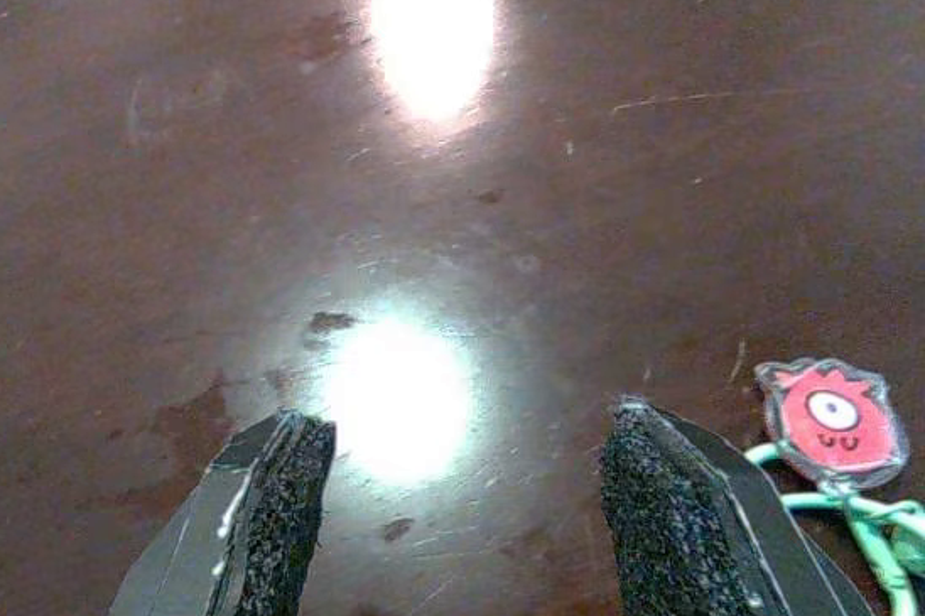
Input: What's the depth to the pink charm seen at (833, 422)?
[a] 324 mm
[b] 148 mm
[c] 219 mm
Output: b
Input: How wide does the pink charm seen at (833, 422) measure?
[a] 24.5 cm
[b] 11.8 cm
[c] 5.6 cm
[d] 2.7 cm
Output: d
